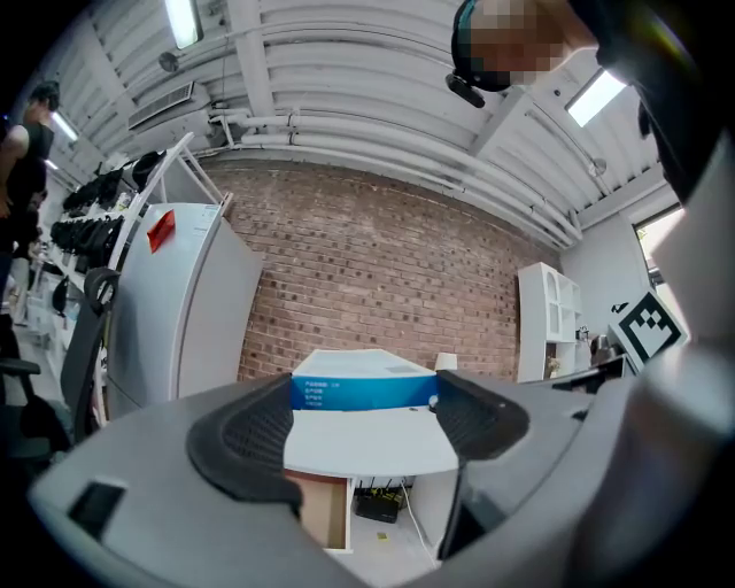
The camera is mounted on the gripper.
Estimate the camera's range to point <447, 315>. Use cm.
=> It's about 123.8 cm away.
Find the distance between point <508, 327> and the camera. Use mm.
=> About 1321 mm from the camera.
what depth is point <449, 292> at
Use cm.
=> I'd say 128.4 cm.
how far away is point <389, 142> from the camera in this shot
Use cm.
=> I'd estimate 124.6 cm.
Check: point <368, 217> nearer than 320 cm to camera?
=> yes
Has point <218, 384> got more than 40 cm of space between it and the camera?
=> yes
